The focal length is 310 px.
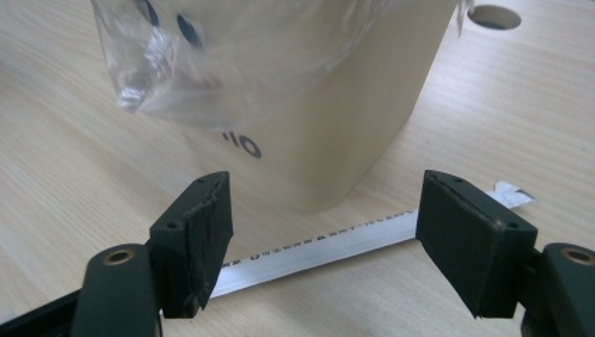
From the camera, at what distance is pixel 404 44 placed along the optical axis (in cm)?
12.8

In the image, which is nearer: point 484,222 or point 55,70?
point 484,222

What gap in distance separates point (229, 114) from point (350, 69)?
0.046 meters

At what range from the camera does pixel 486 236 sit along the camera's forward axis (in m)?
0.069

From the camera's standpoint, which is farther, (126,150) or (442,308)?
(126,150)

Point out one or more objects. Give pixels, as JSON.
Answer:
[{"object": "clear plastic bag", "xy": [211, 63]}]

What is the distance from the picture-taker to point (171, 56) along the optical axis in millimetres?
121

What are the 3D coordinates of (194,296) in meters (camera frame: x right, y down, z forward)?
(-0.024, 0.030, 0.071)

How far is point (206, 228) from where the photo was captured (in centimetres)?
7.8

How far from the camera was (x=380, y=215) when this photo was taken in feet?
0.597

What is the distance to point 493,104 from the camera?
0.232 metres

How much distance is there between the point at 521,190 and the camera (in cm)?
18.7

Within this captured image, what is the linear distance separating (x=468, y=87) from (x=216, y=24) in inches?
8.70

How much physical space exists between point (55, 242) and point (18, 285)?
2.6 centimetres

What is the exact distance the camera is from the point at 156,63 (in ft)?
0.401

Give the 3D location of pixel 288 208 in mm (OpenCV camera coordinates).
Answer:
(-5, 25, 187)

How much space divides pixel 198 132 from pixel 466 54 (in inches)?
9.42

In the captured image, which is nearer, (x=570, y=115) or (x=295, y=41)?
(x=295, y=41)
